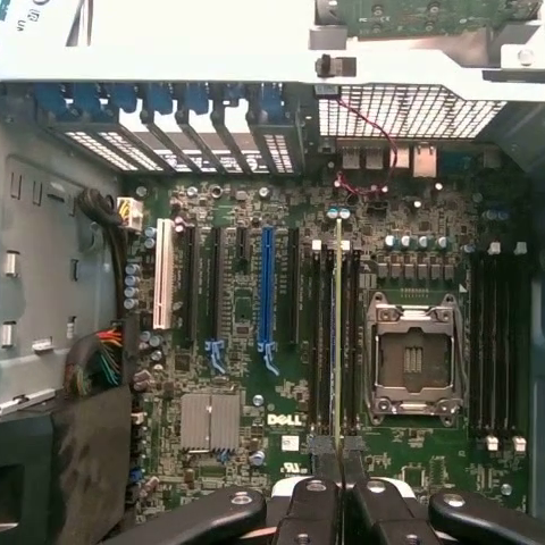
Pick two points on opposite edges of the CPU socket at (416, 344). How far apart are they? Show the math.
Physical span ~ 8.4 cm
Opposite edges: (416, 305), (416, 414)
Span in the image = 414 - 305 = 109 px
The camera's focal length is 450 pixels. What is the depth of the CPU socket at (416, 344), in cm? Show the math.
Distance from the camera = focal length * physical span / span in the image = 450 * 8.4 / 109 = 34.7 cm
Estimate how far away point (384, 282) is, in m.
0.356
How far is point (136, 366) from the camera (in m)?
0.356
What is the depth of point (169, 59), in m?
0.212
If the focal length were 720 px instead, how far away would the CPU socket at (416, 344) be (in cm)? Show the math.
Distance from the camera = focal length * physical span / span in the image = 720 * 8.4 / 109 = 55.5 cm
